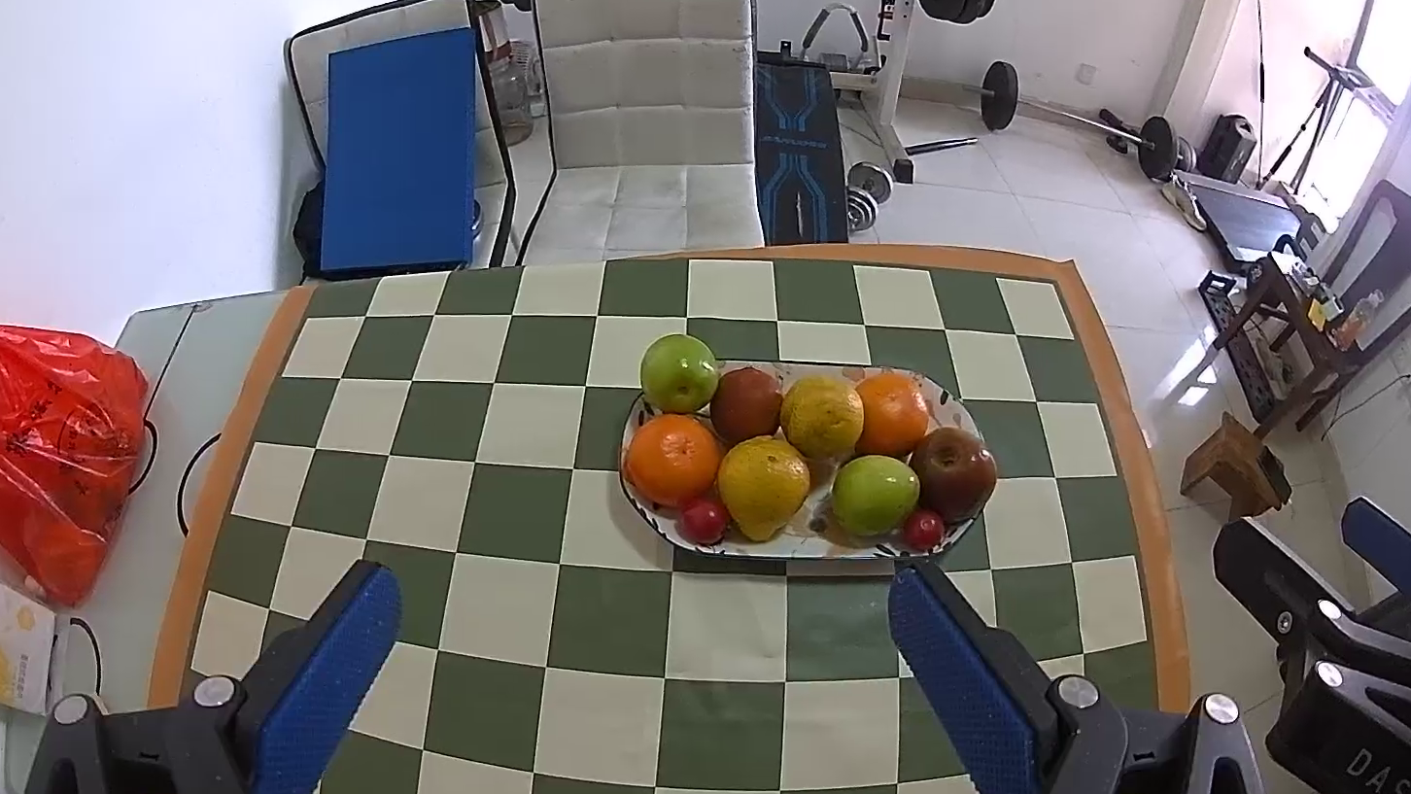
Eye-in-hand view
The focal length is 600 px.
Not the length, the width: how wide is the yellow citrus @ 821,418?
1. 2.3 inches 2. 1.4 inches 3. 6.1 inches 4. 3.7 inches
1
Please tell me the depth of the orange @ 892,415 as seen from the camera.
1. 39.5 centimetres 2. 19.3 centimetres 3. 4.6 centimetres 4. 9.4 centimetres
1
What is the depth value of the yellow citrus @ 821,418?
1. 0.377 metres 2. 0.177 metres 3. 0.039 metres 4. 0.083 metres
1
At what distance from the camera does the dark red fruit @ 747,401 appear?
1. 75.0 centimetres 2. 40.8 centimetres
2
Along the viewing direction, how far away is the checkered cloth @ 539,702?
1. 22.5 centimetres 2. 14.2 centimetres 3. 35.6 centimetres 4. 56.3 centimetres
3
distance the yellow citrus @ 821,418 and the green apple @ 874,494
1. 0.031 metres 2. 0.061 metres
2
